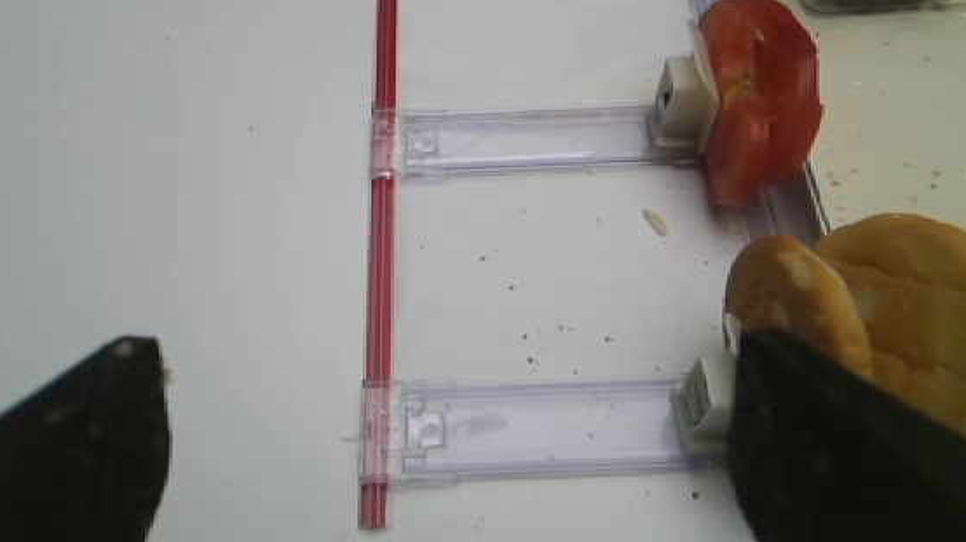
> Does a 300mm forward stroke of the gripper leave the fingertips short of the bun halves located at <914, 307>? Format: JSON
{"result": false}
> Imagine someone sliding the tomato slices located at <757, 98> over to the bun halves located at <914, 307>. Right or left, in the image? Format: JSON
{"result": "right"}
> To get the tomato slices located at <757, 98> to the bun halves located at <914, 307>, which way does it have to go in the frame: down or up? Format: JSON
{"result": "down"}
